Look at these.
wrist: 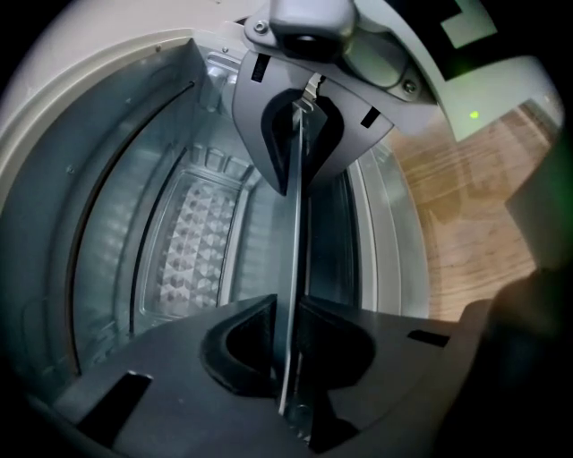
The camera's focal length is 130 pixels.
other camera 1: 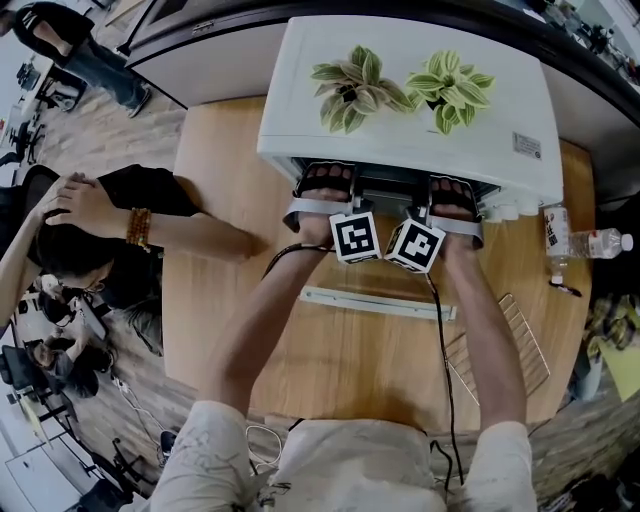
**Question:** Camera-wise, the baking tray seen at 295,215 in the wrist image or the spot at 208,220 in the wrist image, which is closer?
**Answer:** the baking tray seen at 295,215 in the wrist image

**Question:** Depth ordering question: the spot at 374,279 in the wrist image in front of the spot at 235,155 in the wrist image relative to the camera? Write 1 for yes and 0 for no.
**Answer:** 1

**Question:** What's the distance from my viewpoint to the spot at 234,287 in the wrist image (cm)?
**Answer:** 21.8 centimetres

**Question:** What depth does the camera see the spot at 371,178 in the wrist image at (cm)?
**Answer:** 10.2 centimetres

